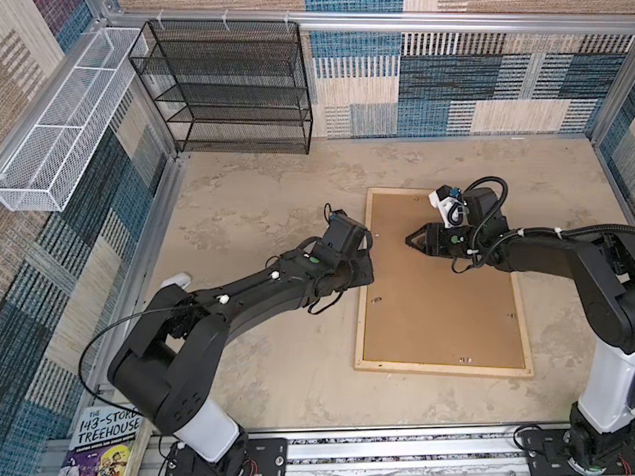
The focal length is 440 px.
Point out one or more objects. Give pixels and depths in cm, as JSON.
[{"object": "white wire mesh basket", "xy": [44, 171], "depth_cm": 71.4}, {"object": "black wire mesh shelf", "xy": [217, 86], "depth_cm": 112.5}]
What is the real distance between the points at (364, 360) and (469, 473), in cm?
25.1
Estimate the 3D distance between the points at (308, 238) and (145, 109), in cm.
67.0
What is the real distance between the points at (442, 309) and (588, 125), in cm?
72.6
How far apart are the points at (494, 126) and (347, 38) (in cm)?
49.6
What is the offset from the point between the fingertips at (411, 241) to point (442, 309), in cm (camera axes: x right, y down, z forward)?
5.8, 13.0, -6.9
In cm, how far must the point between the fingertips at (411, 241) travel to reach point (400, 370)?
26.6
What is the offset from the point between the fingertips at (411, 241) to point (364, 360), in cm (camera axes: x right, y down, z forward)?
-10.1, 21.0, -13.2
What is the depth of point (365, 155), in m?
1.208
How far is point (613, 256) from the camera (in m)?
0.582
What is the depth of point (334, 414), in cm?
80.3
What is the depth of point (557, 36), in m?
1.046
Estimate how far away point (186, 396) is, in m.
0.453
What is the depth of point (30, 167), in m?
0.709
